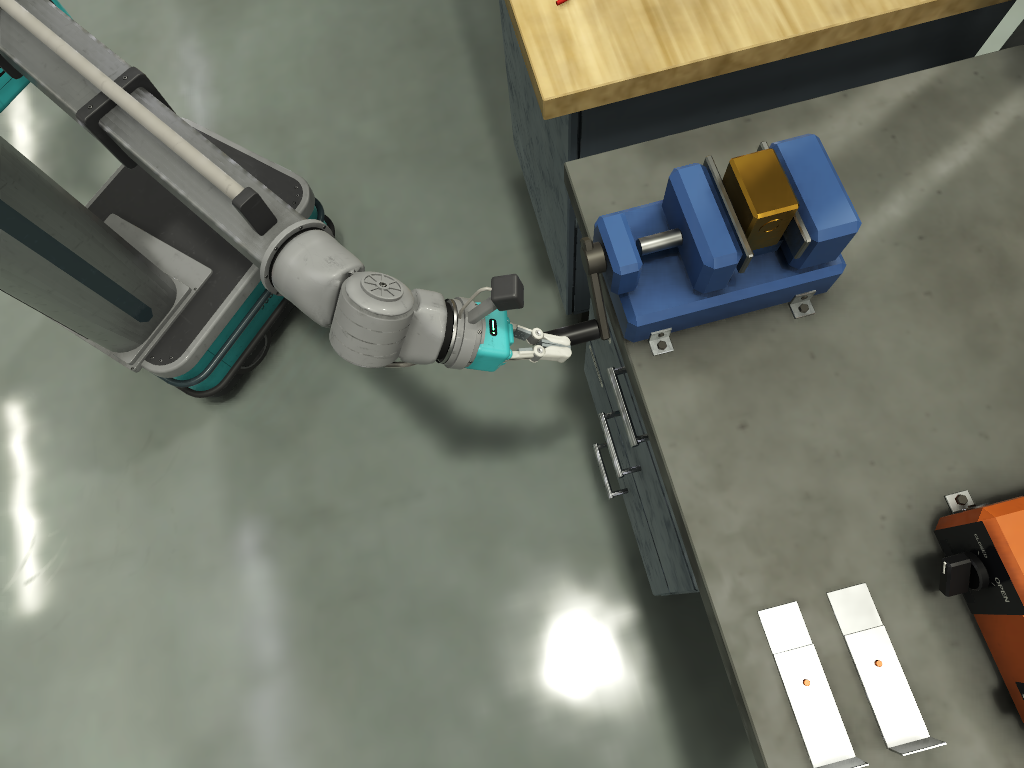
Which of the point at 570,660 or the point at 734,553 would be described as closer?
the point at 734,553

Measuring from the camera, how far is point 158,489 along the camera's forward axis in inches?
63.61

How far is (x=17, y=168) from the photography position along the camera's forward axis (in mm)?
1028

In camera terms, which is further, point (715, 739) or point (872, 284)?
point (715, 739)

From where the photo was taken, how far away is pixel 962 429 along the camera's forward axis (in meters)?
0.685

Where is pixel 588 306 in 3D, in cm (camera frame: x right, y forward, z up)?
(18.0, 154.9, 18.2)

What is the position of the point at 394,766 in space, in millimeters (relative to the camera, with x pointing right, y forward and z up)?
(-247, 1384, -805)

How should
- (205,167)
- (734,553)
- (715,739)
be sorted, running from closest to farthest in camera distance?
(205,167)
(734,553)
(715,739)

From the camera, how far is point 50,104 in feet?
6.685

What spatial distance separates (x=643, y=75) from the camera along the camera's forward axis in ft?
2.829

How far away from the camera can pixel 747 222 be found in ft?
2.058

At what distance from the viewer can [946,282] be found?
2.421 ft

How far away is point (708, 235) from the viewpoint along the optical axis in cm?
63.3

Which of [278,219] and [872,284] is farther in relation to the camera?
[872,284]

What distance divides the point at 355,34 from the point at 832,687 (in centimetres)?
212.3

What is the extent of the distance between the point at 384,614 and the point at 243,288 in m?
0.798

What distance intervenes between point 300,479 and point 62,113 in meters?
1.437

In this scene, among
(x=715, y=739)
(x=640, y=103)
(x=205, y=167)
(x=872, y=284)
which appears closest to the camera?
(x=205, y=167)

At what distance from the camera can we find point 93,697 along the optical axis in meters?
1.472

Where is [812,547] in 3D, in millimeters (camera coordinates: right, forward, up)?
(301, 659, -164)

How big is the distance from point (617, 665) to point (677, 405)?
911mm

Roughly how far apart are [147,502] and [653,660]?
4.092 ft

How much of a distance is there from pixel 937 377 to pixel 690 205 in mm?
332
